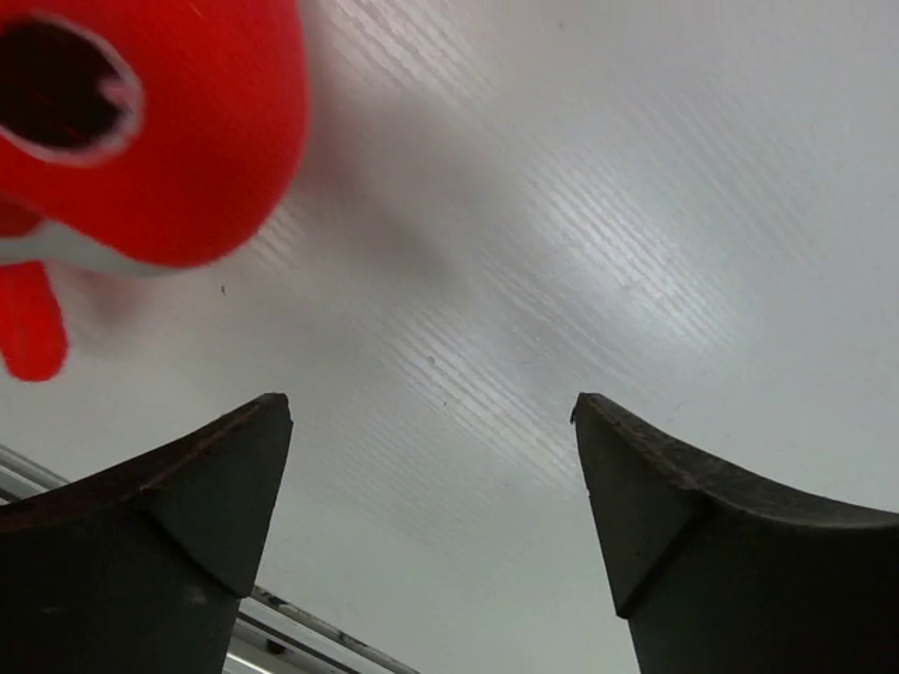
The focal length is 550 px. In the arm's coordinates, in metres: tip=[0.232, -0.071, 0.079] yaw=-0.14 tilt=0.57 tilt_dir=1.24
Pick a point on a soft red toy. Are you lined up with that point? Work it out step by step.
Soft red toy: pixel (155, 113)
Spot straight below the gripper: (417, 332)
Gap right in the picture ≈ -0.059 m
Gap up in the picture ≈ 0.074 m
Picture right, in the arm's axes = (cos(yaw), sin(yaw)) = (cos(-0.14), sin(-0.14)) = (0.990, -0.140)
Picture up, in the arm's axes = (-sin(yaw), cos(yaw)) = (0.140, 0.990)
Move = gap right × picture right + gap up × picture up = -0.059 × (0.990, -0.140) + 0.074 × (0.140, 0.990) = (-0.048, 0.082) m
Goal = tip + move = (0.232, -0.071) + (-0.048, 0.082) = (0.184, 0.011) m
Distance to move = √((-0.048)² + 0.082²) = 0.095 m
Lined up (within 0.02 m)? 0.095 ≥ 0.02, so no
